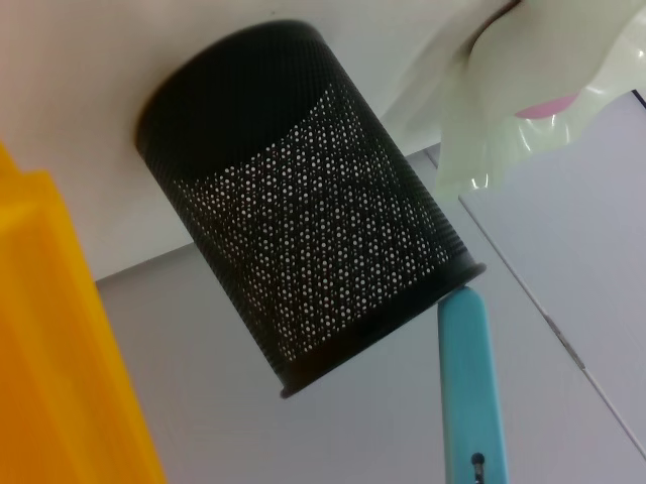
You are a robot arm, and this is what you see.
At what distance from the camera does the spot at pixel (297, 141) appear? 0.200 meters
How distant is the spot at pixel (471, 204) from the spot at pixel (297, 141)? 0.338 meters
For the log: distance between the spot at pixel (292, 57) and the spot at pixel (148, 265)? 0.199 meters
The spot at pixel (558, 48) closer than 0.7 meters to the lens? yes
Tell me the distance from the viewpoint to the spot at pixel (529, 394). 0.441 meters
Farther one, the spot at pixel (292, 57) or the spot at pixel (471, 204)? the spot at pixel (471, 204)
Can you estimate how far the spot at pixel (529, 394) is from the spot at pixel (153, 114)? 0.347 meters
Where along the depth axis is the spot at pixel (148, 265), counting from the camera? 0.362 meters
